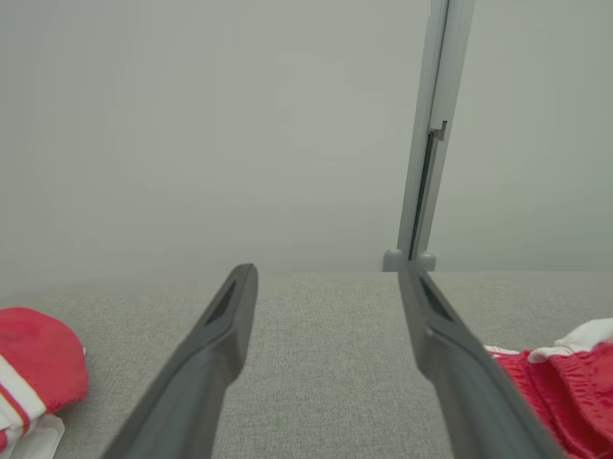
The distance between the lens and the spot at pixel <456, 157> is 65.3 cm.
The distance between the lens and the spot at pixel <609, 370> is 20.1 cm.
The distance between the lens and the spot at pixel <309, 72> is 60.8 cm.
